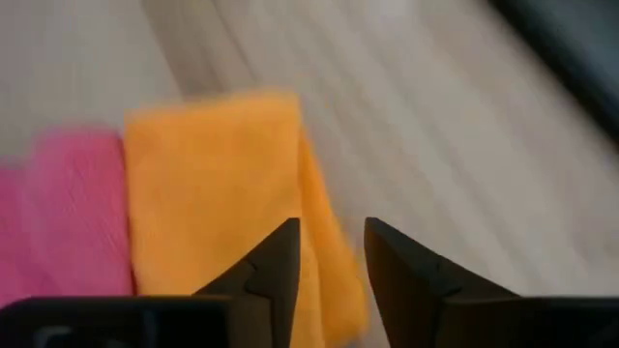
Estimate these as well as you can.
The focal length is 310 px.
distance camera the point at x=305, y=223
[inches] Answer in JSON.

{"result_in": 6.8}

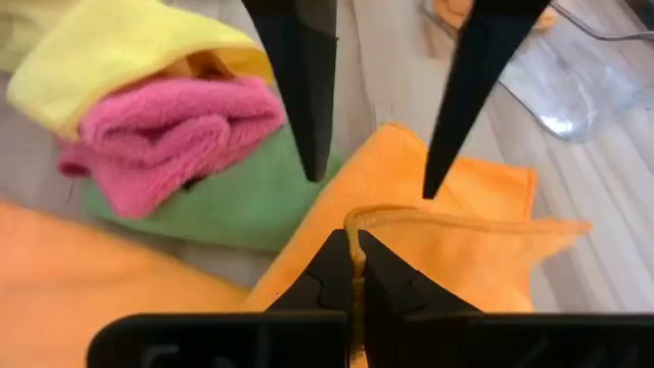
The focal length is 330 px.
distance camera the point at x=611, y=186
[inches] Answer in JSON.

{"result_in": 11.1}

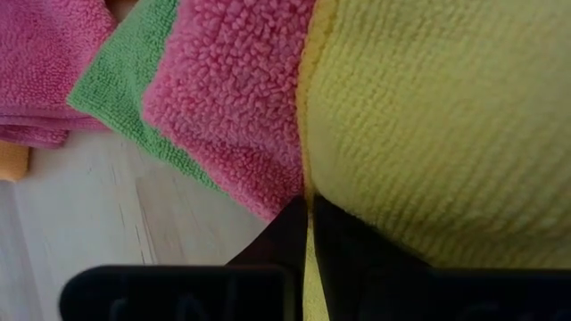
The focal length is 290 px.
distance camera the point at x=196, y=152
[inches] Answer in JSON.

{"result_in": 3.7}

